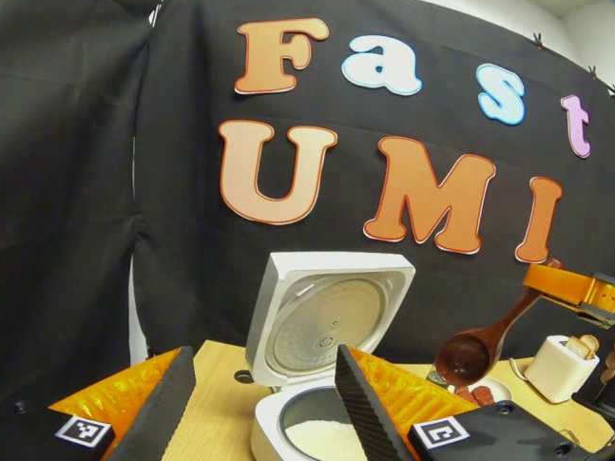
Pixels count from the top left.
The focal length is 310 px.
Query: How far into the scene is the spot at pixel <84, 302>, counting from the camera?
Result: ~60.0 cm.
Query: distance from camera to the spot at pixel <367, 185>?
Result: ~77.4 cm.
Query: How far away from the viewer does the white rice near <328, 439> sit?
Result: ~39.9 cm.
